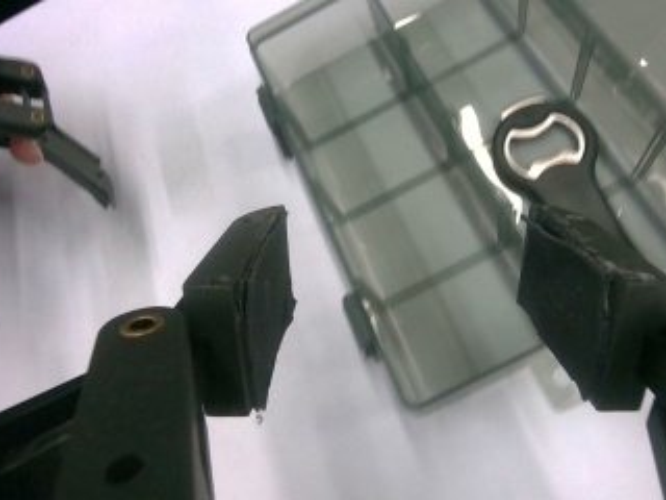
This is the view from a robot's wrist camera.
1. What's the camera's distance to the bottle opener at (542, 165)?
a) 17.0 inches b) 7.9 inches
b) 7.9 inches
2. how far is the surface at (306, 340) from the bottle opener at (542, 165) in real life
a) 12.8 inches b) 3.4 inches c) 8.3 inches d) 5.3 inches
d) 5.3 inches
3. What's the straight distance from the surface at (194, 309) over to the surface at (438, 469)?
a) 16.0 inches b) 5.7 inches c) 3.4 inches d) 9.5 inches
b) 5.7 inches
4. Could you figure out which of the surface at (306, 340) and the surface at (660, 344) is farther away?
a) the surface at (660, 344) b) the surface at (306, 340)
b) the surface at (306, 340)
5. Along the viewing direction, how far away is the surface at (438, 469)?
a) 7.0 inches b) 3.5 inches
a) 7.0 inches
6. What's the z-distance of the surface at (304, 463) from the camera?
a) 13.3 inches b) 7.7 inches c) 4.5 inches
b) 7.7 inches
